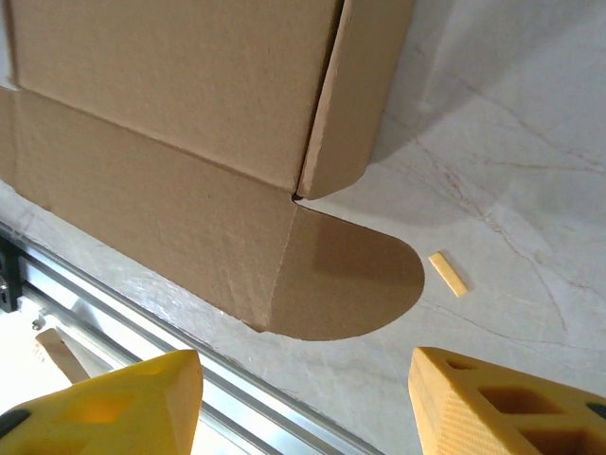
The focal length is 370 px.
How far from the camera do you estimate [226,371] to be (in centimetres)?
23.0

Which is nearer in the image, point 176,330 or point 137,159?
point 137,159

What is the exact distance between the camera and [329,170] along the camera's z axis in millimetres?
117

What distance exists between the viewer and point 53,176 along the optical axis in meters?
0.163

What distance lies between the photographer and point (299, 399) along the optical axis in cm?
20.7

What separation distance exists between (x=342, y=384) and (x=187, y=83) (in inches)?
6.15

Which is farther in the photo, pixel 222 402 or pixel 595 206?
pixel 222 402

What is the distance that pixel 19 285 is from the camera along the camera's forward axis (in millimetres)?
326

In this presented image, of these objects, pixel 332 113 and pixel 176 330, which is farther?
pixel 176 330

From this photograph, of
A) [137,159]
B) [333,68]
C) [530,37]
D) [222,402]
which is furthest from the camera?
[222,402]

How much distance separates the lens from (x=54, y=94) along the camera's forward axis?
0.151m

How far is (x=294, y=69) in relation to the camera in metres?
0.101

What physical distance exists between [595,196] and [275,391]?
0.180 m

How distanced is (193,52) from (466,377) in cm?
11.4

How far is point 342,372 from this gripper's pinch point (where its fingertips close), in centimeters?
10.5

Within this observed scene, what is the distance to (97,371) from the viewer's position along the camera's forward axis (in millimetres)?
301

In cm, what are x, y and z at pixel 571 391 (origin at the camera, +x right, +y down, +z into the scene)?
(5.0, 3.0, 6.7)

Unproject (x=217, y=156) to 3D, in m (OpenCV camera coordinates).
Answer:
(-0.026, -0.023, 0.121)

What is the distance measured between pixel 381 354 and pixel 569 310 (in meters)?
0.078

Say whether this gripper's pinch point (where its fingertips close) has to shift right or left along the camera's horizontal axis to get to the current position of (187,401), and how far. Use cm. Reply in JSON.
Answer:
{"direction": "left", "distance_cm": 2.7}

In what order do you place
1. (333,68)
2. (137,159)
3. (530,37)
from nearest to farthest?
(333,68) → (530,37) → (137,159)

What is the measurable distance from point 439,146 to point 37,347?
34.2 cm

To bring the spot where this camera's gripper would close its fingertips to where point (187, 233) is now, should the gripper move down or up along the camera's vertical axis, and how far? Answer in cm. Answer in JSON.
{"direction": "up", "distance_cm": 3.3}

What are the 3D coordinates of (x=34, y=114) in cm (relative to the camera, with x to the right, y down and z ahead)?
(-11.5, -5.0, 16.0)

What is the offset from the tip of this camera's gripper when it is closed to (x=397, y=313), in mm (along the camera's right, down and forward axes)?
(28, -10, 18)

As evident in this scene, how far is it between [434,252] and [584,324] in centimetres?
5.7

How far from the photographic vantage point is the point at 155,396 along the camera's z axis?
6.8cm
